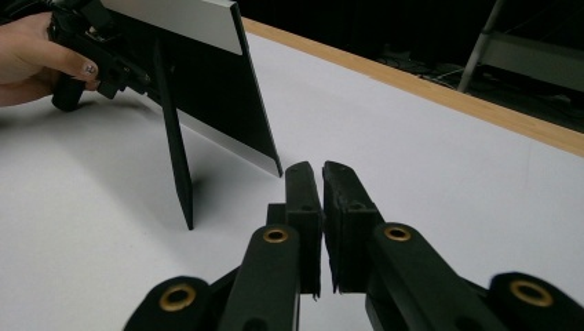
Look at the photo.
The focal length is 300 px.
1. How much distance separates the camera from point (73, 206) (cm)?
24.9
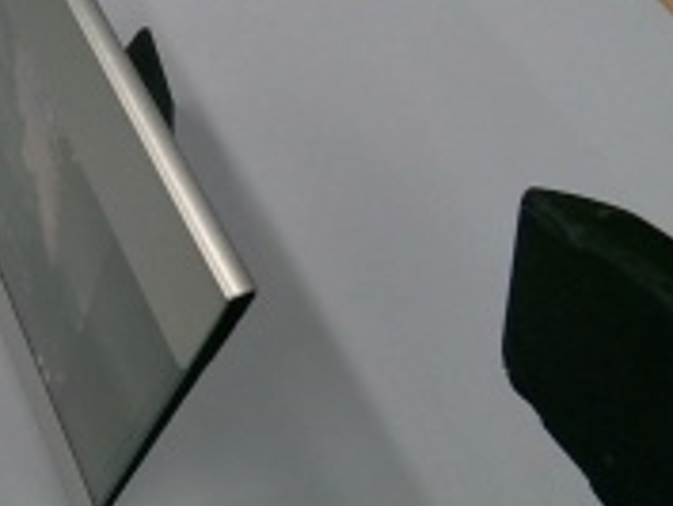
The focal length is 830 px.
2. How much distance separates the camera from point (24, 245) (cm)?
22.9
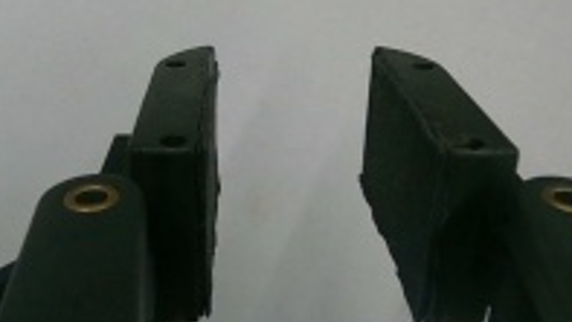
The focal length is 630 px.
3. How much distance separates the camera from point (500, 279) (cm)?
8.1
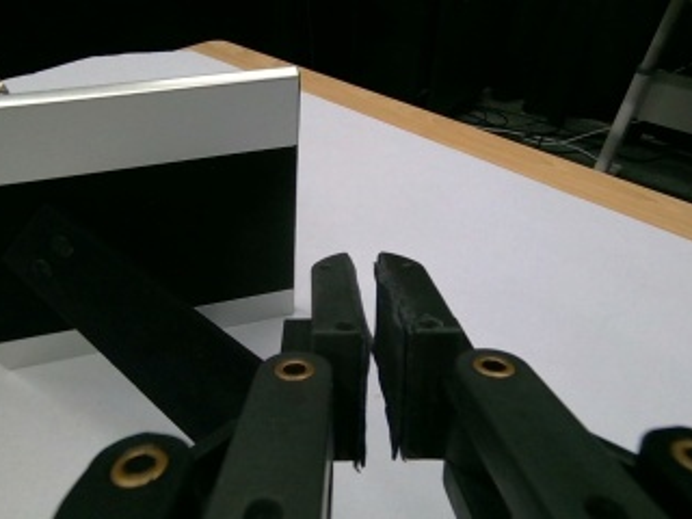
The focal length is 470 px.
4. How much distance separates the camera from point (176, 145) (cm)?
17.7
